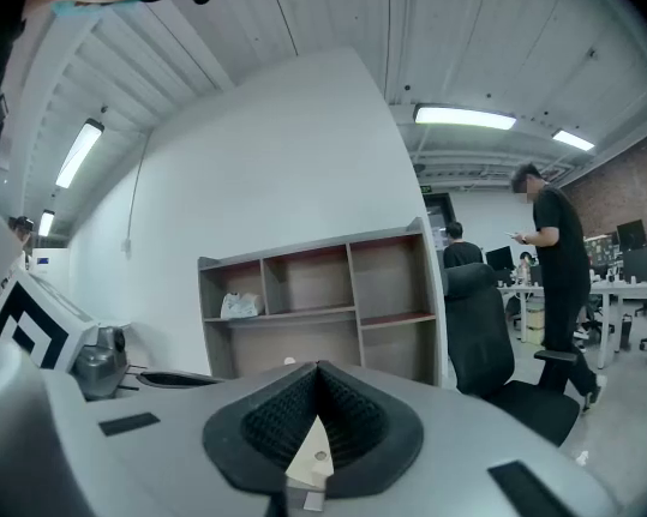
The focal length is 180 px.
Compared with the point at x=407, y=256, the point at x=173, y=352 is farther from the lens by 5 inches.
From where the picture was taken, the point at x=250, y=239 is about 31 inches away.
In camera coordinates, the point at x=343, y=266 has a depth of 28 inches.
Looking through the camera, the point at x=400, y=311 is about 25 inches away.
